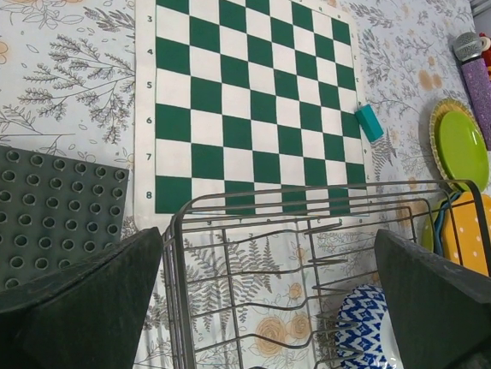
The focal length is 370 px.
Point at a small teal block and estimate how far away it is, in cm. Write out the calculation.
Position in the image: (365, 116)
Opposite edges: (361, 108), (378, 138)
Apparent size = √((378 − 361)² + (138 − 108)²) = 34 px
True size ≈ 5.0 cm
Depth = focal length × true size / apparent size = 370 × 5.0 / 34 = 54.4 cm
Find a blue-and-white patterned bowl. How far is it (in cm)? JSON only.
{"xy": [375, 368], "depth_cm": 38.4}
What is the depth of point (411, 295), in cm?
10.9
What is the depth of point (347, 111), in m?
0.524
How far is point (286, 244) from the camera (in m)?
0.425
